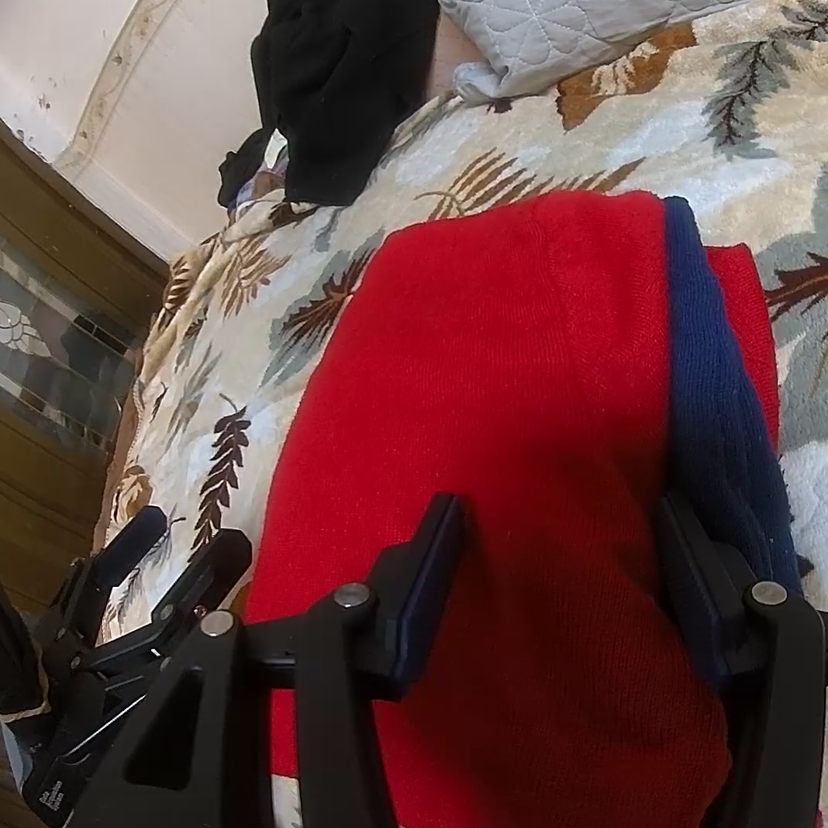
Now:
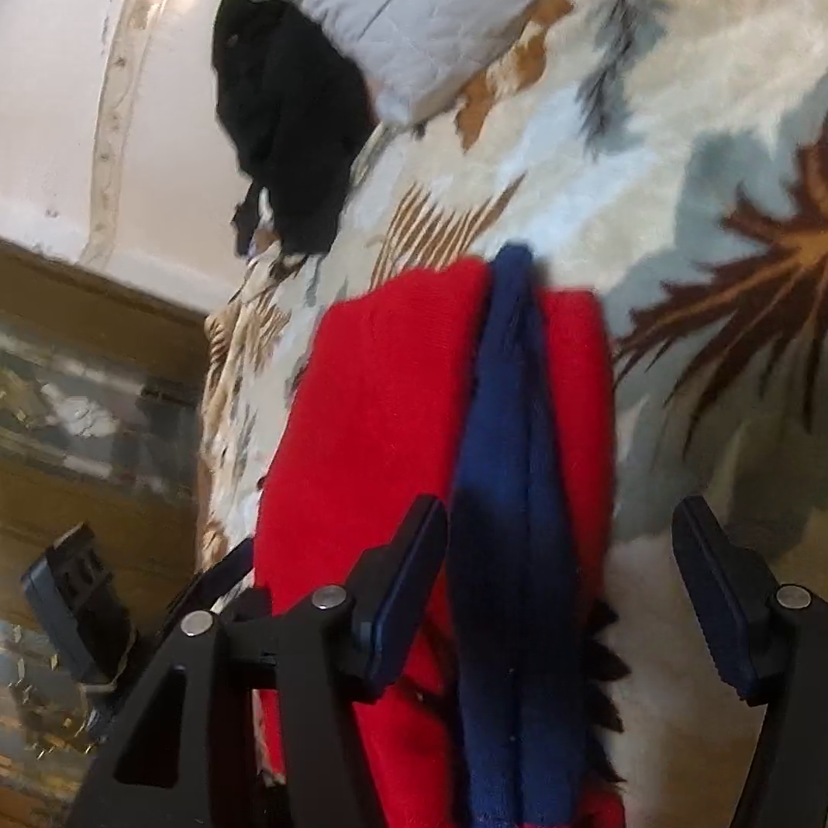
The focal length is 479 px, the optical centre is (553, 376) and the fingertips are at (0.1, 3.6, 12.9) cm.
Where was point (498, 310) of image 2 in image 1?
[682, 235]
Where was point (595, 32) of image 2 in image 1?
[720, 66]
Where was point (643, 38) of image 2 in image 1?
[765, 83]
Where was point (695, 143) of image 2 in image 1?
[824, 166]
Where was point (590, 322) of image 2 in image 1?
[749, 273]
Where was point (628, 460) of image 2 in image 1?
[791, 381]
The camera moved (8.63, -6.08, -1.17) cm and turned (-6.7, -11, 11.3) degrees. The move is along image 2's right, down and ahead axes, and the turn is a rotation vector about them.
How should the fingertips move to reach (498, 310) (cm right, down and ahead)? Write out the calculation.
Match in image 1: (682, 235)
Lens distortion: small
Without the rotation = (682, 235) rotated by (6.7, 11, -11.3) degrees = (755, 124)
Disparity in x = 755 - 498 = 257 px
Pixels from centre = 755 - 553 = 202 px
Depth = (focal length * move right - pixels from centre * move ahead) / disparity = (479 * 8.63 - 202 * (-1.17)) / 257 = (4133.77 - (-236.34)) / 257 = 4370.11 / 257 = 17.0 cm
Right of the camera = (x - centre x) * depth / focal length = (498 - 553) * 17.0 / 479 = -2.0 cm
Down from the camera = (y - centre y) * depth / focal length = (310 - 376) * 17.0 / 479 = -2.3 cm
From the fingertips = (right, down, depth) - fingertips = (-2.0, -2.3, 17.0) - (0.1, 3.6, 12.9) = (-2.1, -5.9, 4.1) cm
If I closed now, would that point be between the fingertips? no
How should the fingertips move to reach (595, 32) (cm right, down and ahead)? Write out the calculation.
Match in image 1: (720, 66)
Lens distortion: too large to triangulate
Depth by eye ~ 21.7 cm
Right of the camera ~ 2.3 cm
Down from the camera ~ -19.4 cm
From the fingertips = (right, down, depth) - fingertips = (2.3, -19.4, 21.7) - (0.1, 3.6, 12.9) = (2.2, -23.0, 8.8) cm
If I closed now, would that point be between the fingertips? no
